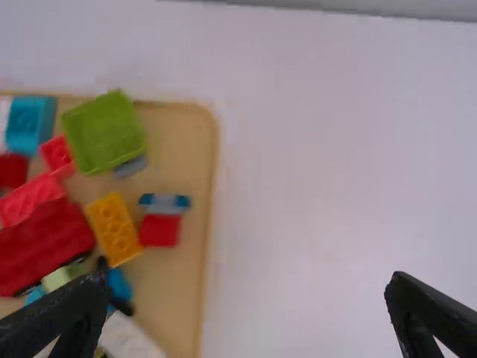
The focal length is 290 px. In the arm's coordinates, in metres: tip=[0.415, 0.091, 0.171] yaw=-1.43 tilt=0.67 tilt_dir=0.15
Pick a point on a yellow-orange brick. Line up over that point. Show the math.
Yellow-orange brick: pixel (115, 227)
Going straight down, the gripper lands at: (247, 259)
Error right in the picture ≈ -0.124 m
Error up in the picture ≈ 0.031 m
Picture right, in the arm's axes = (cos(yaw), sin(yaw)) = (cos(-1.43), sin(-1.43)) = (0.140, -0.990)
Picture up, in the arm's axes = (-sin(yaw), cos(yaw)) = (0.990, 0.140)
Move = error right · picture right + error up · picture up = -0.124 · (0.140, -0.990) + 0.031 · (0.990, 0.140) = (0.013, 0.127) m
New position = tip + move = (0.415, 0.091) + (0.013, 0.127) = (0.428, 0.218) m
Length of the move = √(0.013² + 0.127²) = 0.128 m
Already lined up (within 0.02 m)? 0.128 ≥ 0.02, so no
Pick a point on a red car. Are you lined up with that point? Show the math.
Red car: pixel (45, 247)
Going straight down, the gripper lands at: (247, 259)
Error right in the picture ≈ -0.184 m
Error up in the picture ≈ 0.013 m
Picture right, in the arm's axes = (cos(yaw), sin(yaw)) = (cos(-1.43), sin(-1.43)) = (0.140, -0.990)
Picture up, in the arm's axes = (-sin(yaw), cos(yaw)) = (0.990, 0.140)
Move = error right · picture right + error up · picture up = -0.184 · (0.140, -0.990) + 0.013 · (0.990, 0.140) = (-0.013, 0.184) m
New position = tip + move = (0.415, 0.091) + (-0.013, 0.184) = (0.402, 0.275) m
Length of the move = √((-0.013)² + 0.184²) = 0.184 m
Lined up (within 0.02 m)? 0.184 ≥ 0.02, so no
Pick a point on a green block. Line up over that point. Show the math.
Green block: pixel (105, 133)
Going straight down, the gripper lands at: (247, 259)
Error right in the picture ≈ -0.140 m
Error up in the picture ≈ 0.123 m
Picture right, in the arm's axes = (cos(yaw), sin(yaw)) = (cos(-1.43), sin(-1.43)) = (0.140, -0.990)
Picture up, in the arm's axes = (-sin(yaw), cos(yaw)) = (0.990, 0.140)
Move = error right · picture right + error up · picture up = -0.140 · (0.140, -0.990) + 0.123 · (0.990, 0.140) = (0.102, 0.156) m
New position = tip + move = (0.415, 0.091) + (0.102, 0.156) = (0.517, 0.247) m
Length of the move = √(0.102² + 0.156²) = 0.186 m
Already lined up (within 0.02 m)? 0.186 ≥ 0.02, so no
